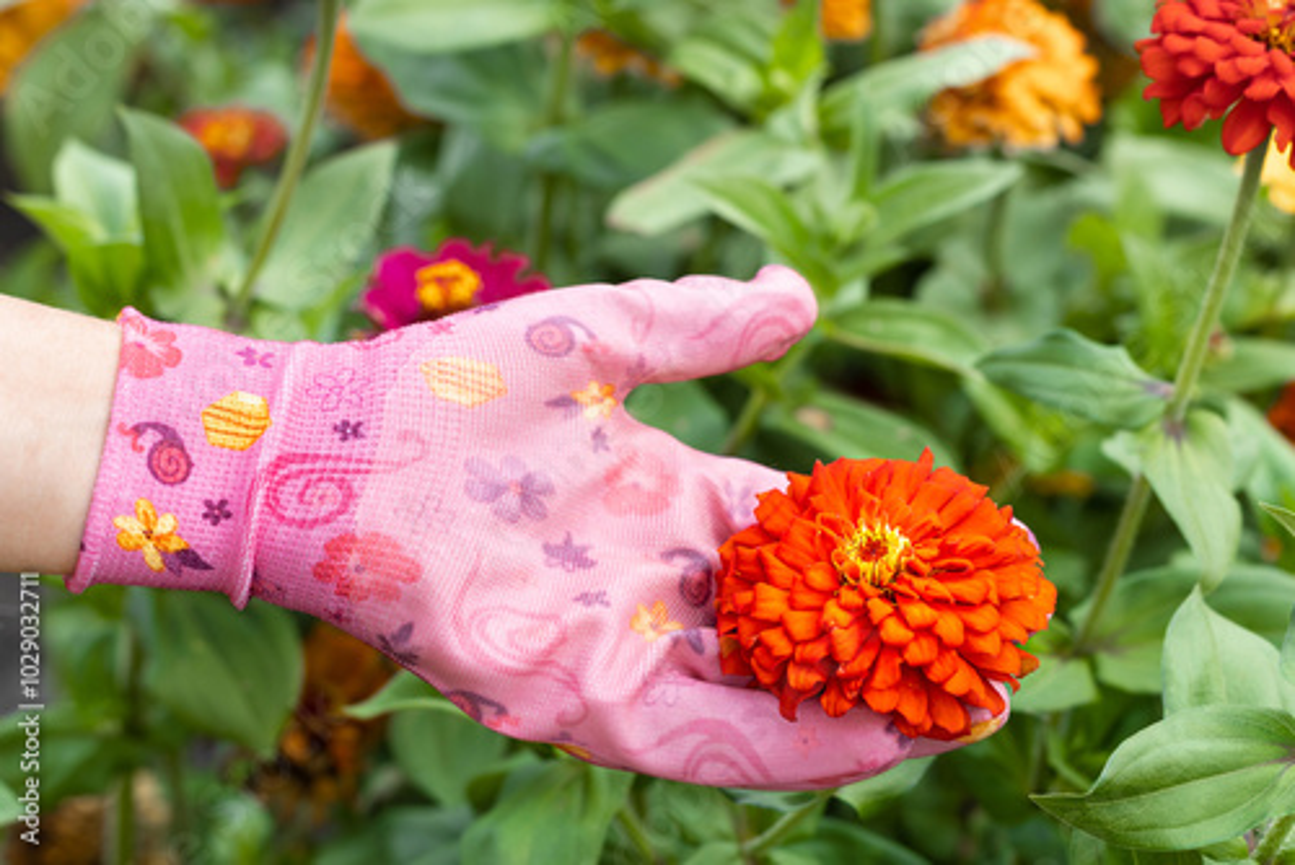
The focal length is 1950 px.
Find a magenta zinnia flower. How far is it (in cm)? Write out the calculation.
Pixel: (444, 283)
Endpoints: (361, 299), (547, 280)
Size in pixels = sqrt((547 - 361)^2 + (299 - 280)^2) = 187 px
Physical size ≈ 4.9 cm
Depth = focal length * physical size / size in pixels = 1950 * 4.9 / 187 = 51.1 cm
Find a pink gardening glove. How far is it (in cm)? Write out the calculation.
Pixel: (483, 516)
Endpoints: (117, 400), (941, 749)
Size in pixels = sqrt((941 - 117)^2 + (749 - 400)^2) = 895 px
Physical size ≈ 20.5 cm
Depth = focal length * physical size / size in pixels = 1950 * 20.5 / 895 = 44.7 cm
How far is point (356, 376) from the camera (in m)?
0.46
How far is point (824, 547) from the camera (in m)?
0.42
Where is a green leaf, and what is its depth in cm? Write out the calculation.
Pixel: (915, 81)
Endpoints: (824, 112), (1026, 45)
Size in pixels = sqrt((1026 - 824)^2 + (112 - 45)^2) = 213 px
Physical size ≈ 6.9 cm
Depth = focal length * physical size / size in pixels = 1950 * 6.9 / 213 = 63.2 cm
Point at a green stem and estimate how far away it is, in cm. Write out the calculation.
Pixel: (1182, 392)
Endpoints: (1083, 651), (1265, 143)
Size in pixels = sqrt((1265 - 1083)^2 + (651 - 143)^2) = 540 px
Physical size ≈ 13.4 cm
Depth = focal length * physical size / size in pixels = 1950 * 13.4 / 540 = 48.4 cm
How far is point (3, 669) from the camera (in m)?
0.85
